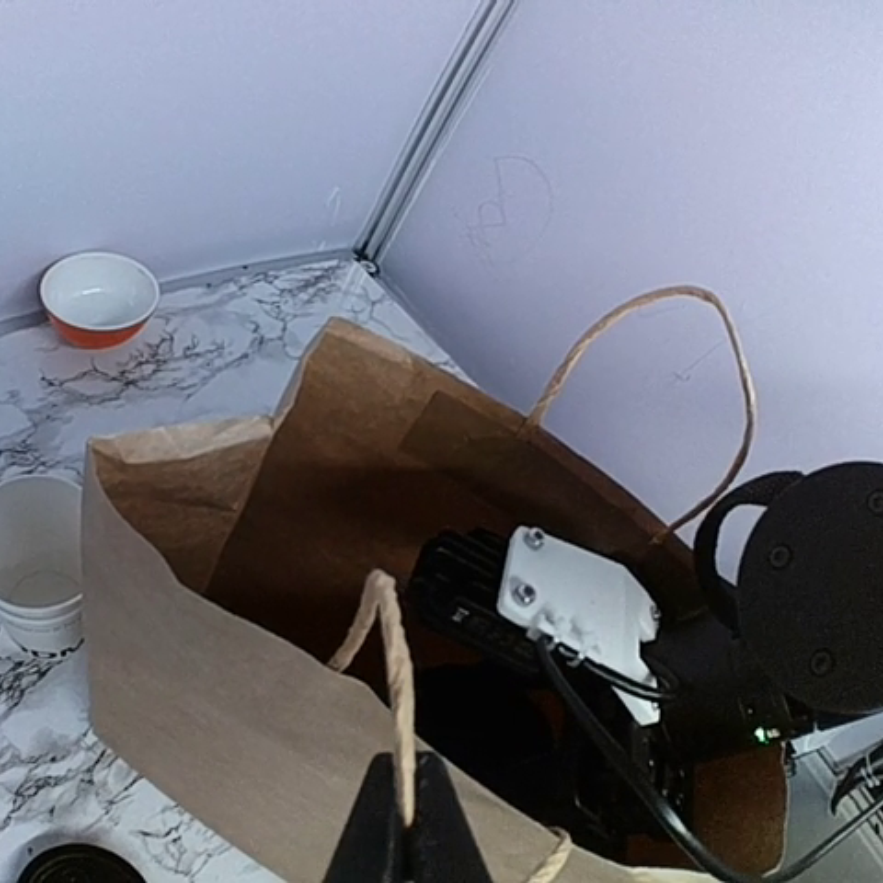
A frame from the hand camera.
Relative to the jaws, the side-to-side position of the lidless white cup is 24 cm to the left.
Projected onto the approach axis, the distance from the fingertips to the lidless white cup comes to 22 cm.
